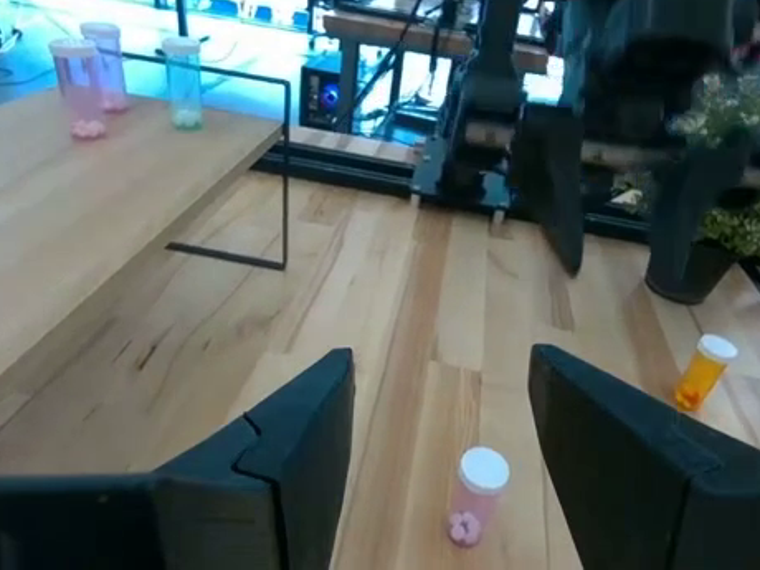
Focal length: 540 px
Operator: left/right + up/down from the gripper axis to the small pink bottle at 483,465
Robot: Right: 1.5 inches, then down: 5.5 inches
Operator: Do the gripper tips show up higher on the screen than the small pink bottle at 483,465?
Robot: Yes
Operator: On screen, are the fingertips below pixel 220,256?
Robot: Yes
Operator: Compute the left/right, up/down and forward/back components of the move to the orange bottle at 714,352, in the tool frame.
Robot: Right: 9.3 inches, then down: 5.4 inches, then forward: 10.6 inches
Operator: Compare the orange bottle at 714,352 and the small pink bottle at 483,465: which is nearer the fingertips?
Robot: The small pink bottle
